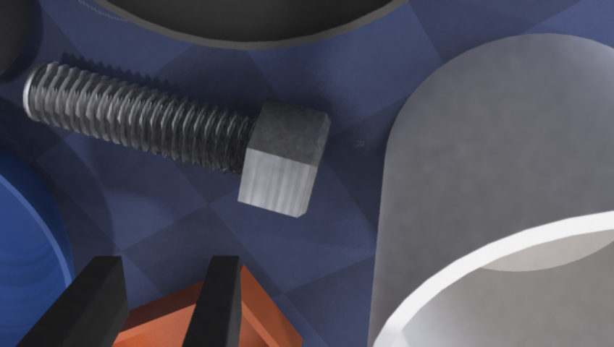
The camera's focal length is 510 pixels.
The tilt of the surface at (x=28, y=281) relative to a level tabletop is 48°.
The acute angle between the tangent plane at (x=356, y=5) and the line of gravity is 30°.
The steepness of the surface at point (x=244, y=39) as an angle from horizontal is 75°.
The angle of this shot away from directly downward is 31°.
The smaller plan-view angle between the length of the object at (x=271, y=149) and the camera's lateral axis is 12°.
